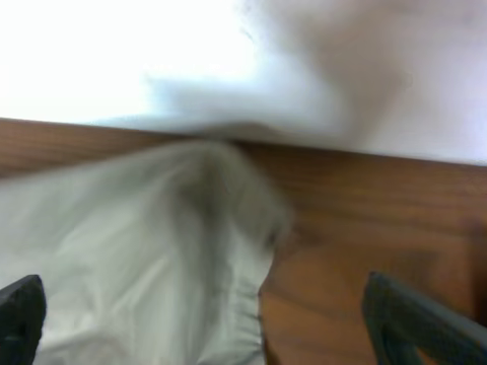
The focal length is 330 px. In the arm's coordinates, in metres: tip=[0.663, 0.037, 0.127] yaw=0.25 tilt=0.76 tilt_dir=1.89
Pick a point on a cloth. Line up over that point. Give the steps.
Cloth: pixel (144, 231)
Going straight down, the gripper lands at: (213, 298)
Gap right in the image ≈ -0.048 m
Gap up in the image ≈ 0.044 m
Image right, in the arm's axes = (cos(yaw), sin(yaw)) = (cos(0.25), sin(0.25)) = (0.969, 0.247)
Image up, in the arm's axes = (-sin(yaw), cos(yaw)) = (-0.247, 0.969)
Move = gap right × image right + gap up × image up = -0.048 × (0.969, 0.247) + 0.044 × (-0.247, 0.969) = (-0.057, 0.031) m
Goal = tip + move = (0.663, 0.037) + (-0.057, 0.031) = (0.606, 0.068) m
Distance to move = √((-0.057)² + 0.031²) = 0.065 m
Lined up before moving (within 0.02 m)? 0.065 ≥ 0.02, so no
